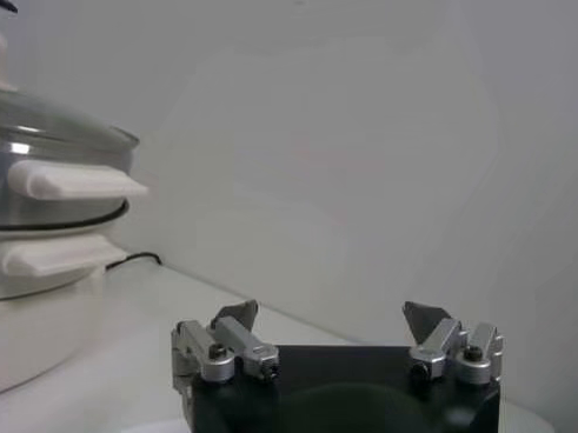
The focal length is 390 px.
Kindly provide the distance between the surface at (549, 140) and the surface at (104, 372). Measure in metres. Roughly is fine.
Around 0.57 metres
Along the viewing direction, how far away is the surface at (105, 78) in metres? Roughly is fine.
Around 0.70 metres
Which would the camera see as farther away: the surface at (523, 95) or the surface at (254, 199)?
The surface at (254, 199)
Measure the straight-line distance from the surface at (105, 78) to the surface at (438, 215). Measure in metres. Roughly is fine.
Around 0.61 metres
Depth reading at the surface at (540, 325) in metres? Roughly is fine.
Around 0.48 metres
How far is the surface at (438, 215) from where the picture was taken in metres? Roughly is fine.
Around 0.52 metres
